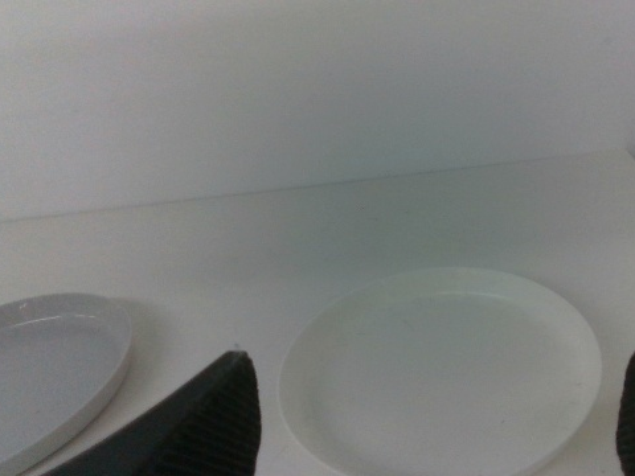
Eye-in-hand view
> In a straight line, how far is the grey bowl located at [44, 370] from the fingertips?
About 393 millimeters.
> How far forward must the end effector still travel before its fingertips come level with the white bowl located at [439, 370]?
About 212 millimeters.
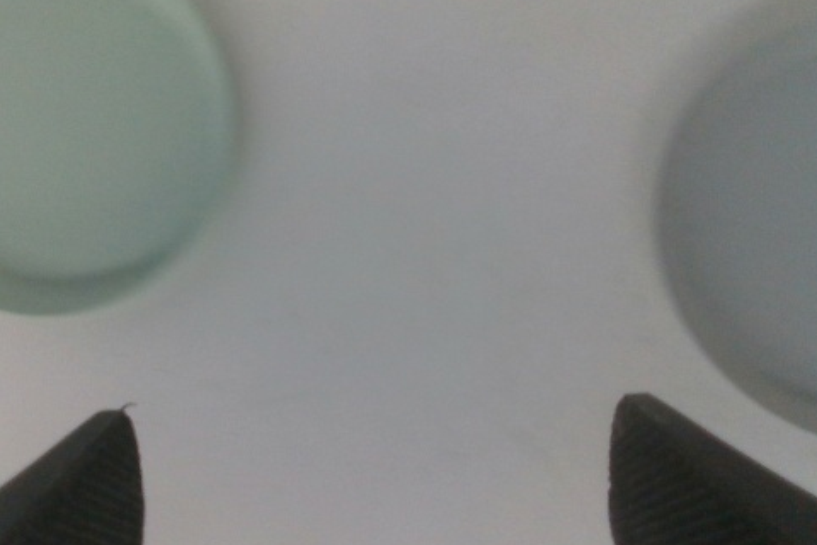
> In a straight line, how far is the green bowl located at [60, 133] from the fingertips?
About 330 millimeters.
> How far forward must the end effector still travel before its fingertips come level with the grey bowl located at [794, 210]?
About 234 millimeters.
